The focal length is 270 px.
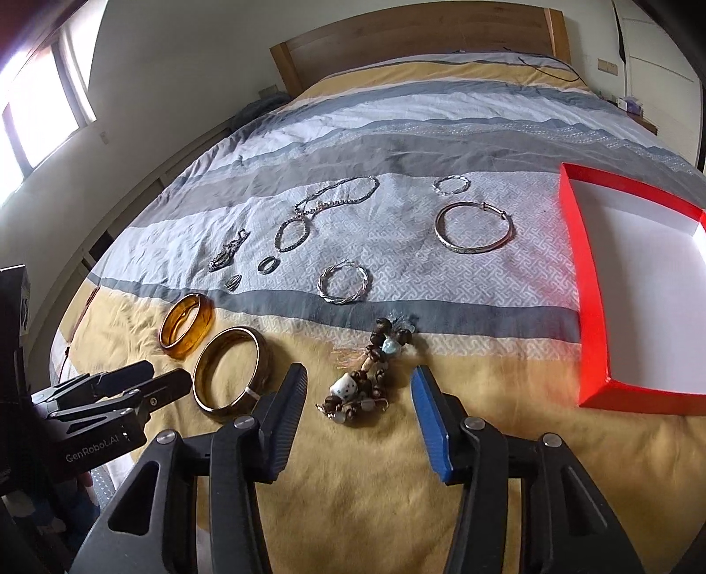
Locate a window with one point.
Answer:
(39, 102)

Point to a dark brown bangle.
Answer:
(232, 375)

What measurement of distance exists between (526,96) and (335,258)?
782mm

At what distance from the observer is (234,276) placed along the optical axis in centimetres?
25.8

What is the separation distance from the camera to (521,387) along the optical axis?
124 millimetres

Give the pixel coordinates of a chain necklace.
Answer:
[335, 198]

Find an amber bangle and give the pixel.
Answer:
(186, 326)

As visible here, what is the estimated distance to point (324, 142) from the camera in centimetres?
46.4

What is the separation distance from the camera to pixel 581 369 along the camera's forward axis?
113 mm

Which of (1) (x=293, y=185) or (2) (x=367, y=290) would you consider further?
(1) (x=293, y=185)

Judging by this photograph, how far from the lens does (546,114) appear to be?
36.3 centimetres

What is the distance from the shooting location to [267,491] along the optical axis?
0.117m

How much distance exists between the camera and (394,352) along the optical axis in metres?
0.152

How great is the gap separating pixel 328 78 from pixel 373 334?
4.949 ft

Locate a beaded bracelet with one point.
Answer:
(368, 375)

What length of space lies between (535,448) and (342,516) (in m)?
0.097

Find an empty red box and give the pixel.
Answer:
[636, 287]

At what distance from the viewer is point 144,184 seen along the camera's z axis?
106.8 centimetres

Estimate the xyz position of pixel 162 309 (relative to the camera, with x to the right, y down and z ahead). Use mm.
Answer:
(-244, 10, 272)

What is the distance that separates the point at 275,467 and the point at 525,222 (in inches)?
9.58

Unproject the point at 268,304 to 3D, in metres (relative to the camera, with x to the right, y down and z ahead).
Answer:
(-0.074, 0.003, 0.212)

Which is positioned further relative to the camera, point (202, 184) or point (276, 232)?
point (202, 184)
